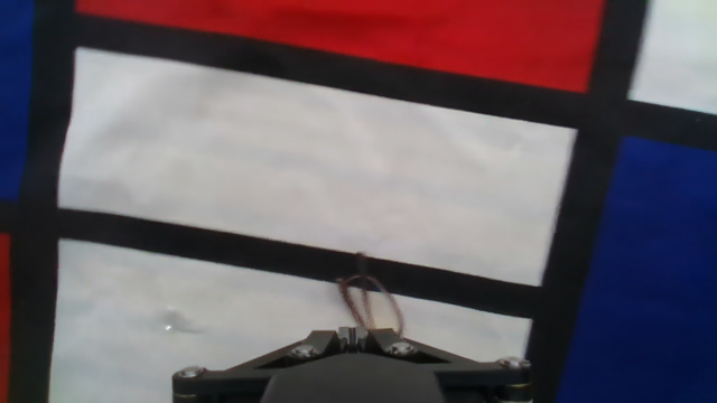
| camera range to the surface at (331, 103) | 12 inches. |
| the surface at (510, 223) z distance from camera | 12 inches. |
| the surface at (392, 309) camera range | 12 inches. |
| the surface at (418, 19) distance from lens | 11 inches. |
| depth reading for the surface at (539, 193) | 12 inches. |
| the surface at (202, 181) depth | 12 inches. |
